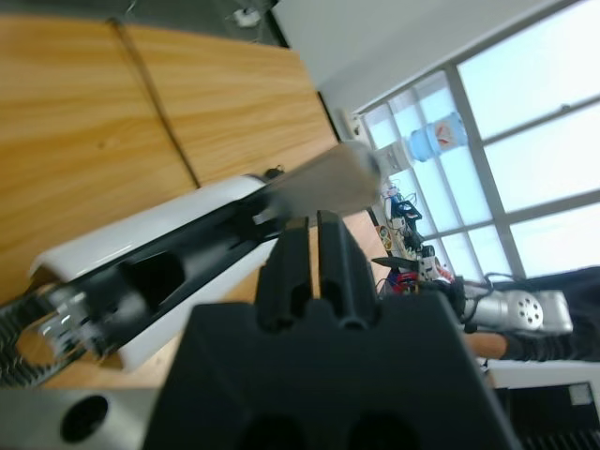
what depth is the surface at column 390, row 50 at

208 cm

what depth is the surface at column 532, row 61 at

192 cm

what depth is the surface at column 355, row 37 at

212 cm

